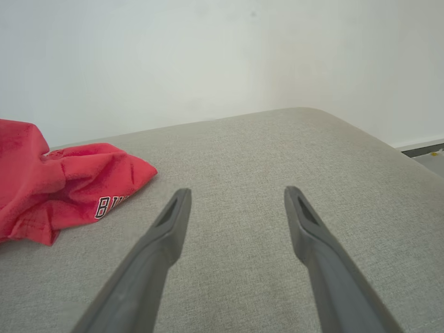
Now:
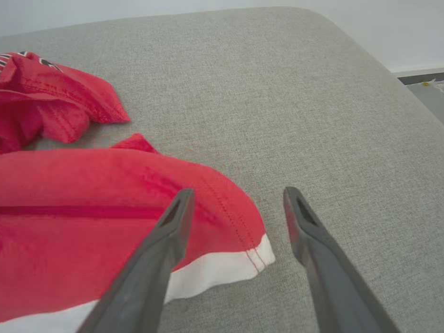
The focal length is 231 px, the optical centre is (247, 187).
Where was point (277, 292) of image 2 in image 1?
[294, 272]
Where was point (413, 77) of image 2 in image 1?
[419, 149]
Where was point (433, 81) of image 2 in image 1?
[440, 150]
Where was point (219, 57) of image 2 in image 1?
[246, 138]
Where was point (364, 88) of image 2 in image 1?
[352, 147]
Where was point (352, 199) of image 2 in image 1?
[347, 212]
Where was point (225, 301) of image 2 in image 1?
[254, 278]
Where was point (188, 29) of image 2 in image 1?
[225, 126]
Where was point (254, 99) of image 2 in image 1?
[271, 159]
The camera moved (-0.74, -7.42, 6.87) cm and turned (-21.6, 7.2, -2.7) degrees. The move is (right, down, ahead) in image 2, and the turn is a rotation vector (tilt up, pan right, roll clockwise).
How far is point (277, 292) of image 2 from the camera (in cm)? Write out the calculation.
In image 1: (294, 272)
Lens distortion: small
With the camera's turn undone = (294, 272) rotated by (21.6, -7.2, 2.7) degrees = (260, 182)
Disparity in y = 182 - 292 = -110 px
Pixels from centre = 182 - 187 = -5 px
Depth = (focal length * move down - pixels from centre * move ahead) / disparity = (231 * (-7.42) - (-5) * 6.87) / (-110) = (-1714.02 - (-34.35)) / (-110) = -1679.67 / (-110) = 15.3 cm
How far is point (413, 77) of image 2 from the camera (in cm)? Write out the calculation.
In image 1: (419, 149)
Lens distortion: too large to triangulate
Estimated depth: about 78.5 cm
